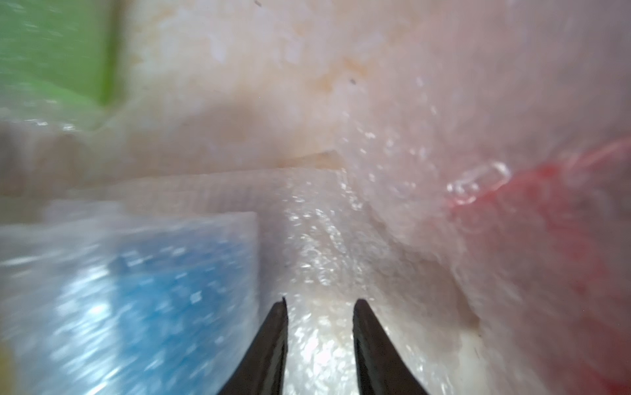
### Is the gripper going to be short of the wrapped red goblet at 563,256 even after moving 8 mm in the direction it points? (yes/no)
yes

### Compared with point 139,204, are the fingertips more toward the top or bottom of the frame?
bottom

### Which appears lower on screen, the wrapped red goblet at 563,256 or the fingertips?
the fingertips

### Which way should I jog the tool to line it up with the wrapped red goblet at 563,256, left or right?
right

